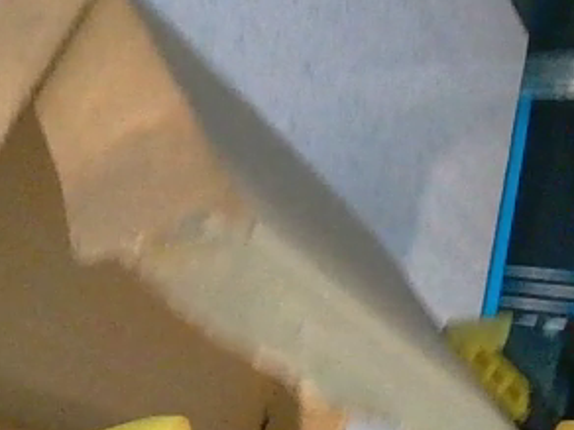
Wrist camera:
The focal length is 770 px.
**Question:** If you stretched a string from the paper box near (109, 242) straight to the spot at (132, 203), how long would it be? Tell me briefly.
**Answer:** Around 1.2 centimetres.

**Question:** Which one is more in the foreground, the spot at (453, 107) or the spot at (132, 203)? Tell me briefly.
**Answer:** The spot at (132, 203) is closer to the camera.

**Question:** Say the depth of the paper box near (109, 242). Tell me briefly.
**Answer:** It's 21.2 centimetres away.

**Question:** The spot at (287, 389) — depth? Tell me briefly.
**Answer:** Its depth is about 49.6 centimetres.

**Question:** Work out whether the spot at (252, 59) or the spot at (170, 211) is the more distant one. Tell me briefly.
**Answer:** The spot at (252, 59) is farther.

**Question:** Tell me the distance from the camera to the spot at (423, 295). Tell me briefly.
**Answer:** Roughly 67.8 centimetres from the viewpoint.

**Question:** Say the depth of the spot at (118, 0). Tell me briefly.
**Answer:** Around 28.4 centimetres.

